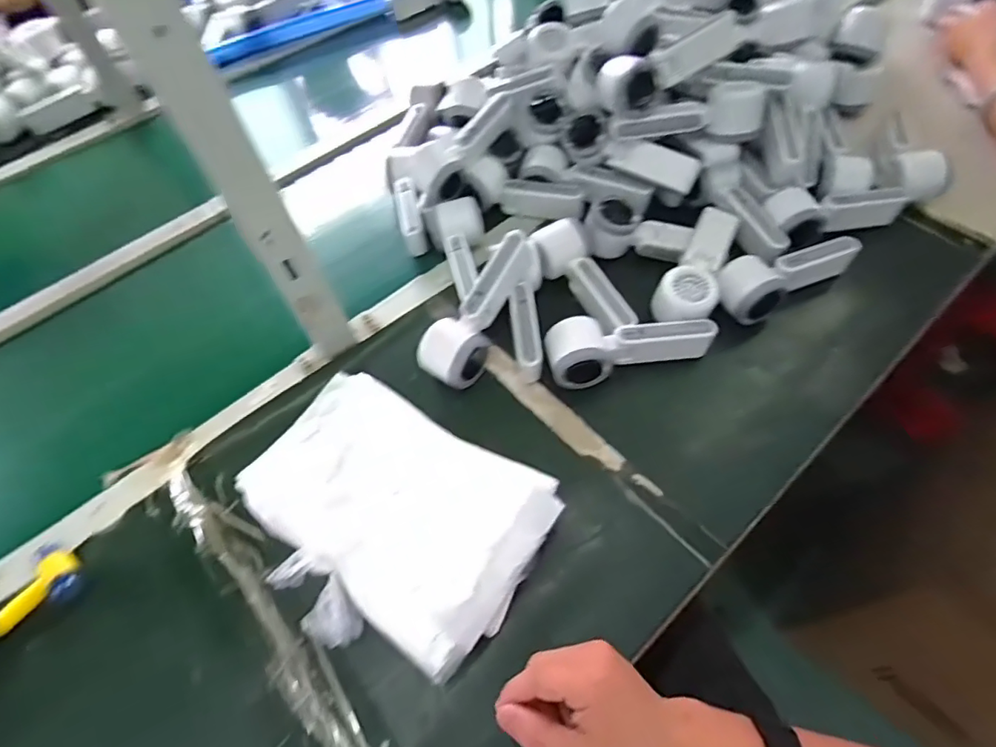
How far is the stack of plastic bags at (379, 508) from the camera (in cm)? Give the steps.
Endpoints: (288, 428), (503, 623)
True size ≈ 24.8 cm
Apparent size = sqrt((503 - 288)^2 + (623 - 428)^2) = 290 px
Focal length ≈ 520 px
Depth = focal length * true size / apparent size = 520 * 24.8 / 290 = 44.5 cm
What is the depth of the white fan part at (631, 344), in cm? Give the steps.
Endpoints: (549, 367), (715, 323)
True size ≈ 17.7 cm
Apparent size = sqrt((715 - 549)^2 + (367 - 323)^2) = 172 px
Depth = focal length * true size / apparent size = 520 * 17.7 / 172 = 53.5 cm
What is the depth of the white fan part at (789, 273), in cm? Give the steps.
Endpoints: (729, 314), (858, 239)
True size ≈ 16.2 cm
Apparent size = sqrt((858 - 729)^2 + (314 - 239)^2) = 149 px
Depth = focal length * true size / apparent size = 520 * 16.2 / 149 = 56.5 cm
